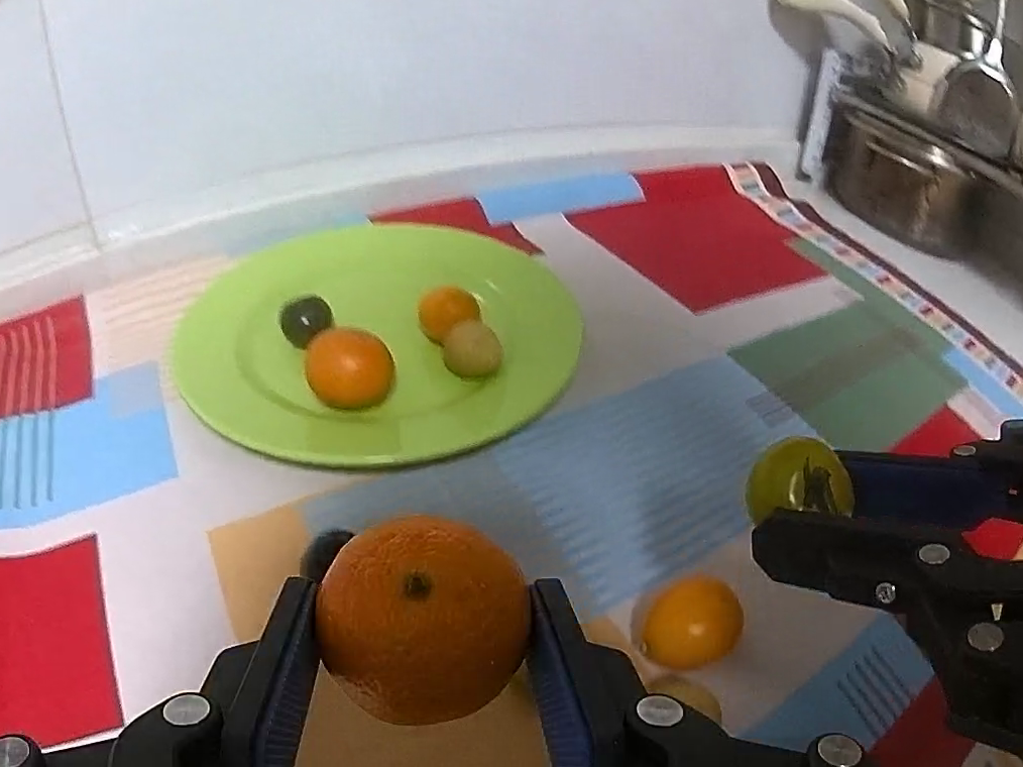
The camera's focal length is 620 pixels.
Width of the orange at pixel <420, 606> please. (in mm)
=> I'd put it at 37 mm.
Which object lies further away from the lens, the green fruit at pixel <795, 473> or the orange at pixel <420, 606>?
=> The green fruit is more distant.
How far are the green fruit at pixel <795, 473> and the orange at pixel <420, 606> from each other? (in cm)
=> It's about 9.7 cm.
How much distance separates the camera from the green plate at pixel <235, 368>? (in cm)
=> About 30.5 cm from the camera.
